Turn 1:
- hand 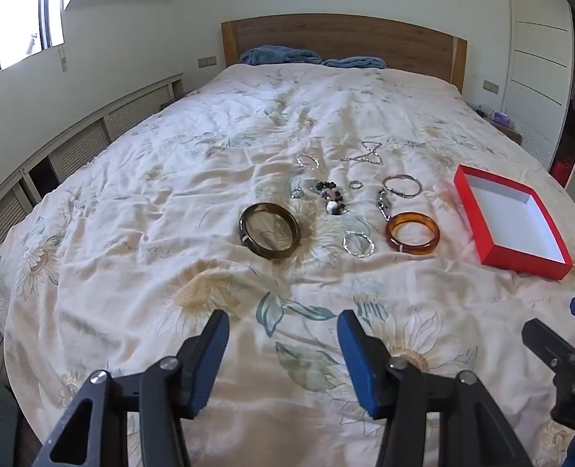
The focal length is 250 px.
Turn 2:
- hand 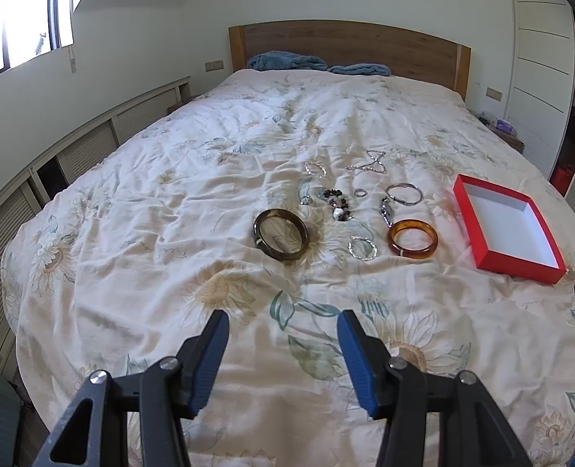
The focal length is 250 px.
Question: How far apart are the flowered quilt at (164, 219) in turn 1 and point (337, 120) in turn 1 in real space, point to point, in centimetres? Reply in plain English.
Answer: Straight-line distance, the flowered quilt at (164, 219) in turn 1 to point (337, 120) in turn 1: 44 centimeters.

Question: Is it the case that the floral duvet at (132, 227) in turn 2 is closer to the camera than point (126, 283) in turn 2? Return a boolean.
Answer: False

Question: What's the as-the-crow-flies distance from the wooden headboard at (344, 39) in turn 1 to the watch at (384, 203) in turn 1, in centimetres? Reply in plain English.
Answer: The vector from the wooden headboard at (344, 39) in turn 1 to the watch at (384, 203) in turn 1 has a length of 170 centimeters.

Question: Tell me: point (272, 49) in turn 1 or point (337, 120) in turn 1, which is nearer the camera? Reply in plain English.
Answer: Comparing point (272, 49) in turn 1 and point (337, 120) in turn 1, the smaller distance from the camera belongs to point (337, 120) in turn 1.

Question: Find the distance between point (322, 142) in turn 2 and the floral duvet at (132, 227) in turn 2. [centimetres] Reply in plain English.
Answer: A straight line from point (322, 142) in turn 2 to the floral duvet at (132, 227) in turn 2 would be 41 centimeters long.

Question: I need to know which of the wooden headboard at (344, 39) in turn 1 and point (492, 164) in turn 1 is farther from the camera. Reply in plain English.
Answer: Of the wooden headboard at (344, 39) in turn 1 and point (492, 164) in turn 1, the one with the larger depth is the wooden headboard at (344, 39) in turn 1.

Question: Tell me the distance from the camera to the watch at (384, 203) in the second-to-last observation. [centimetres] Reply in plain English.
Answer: The range from the camera to the watch at (384, 203) in the second-to-last observation is 36 centimeters.

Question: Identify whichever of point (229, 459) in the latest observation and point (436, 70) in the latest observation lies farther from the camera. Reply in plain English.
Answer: From the camera's viewpoint, the farther of point (229, 459) in the latest observation and point (436, 70) in the latest observation is point (436, 70) in the latest observation.

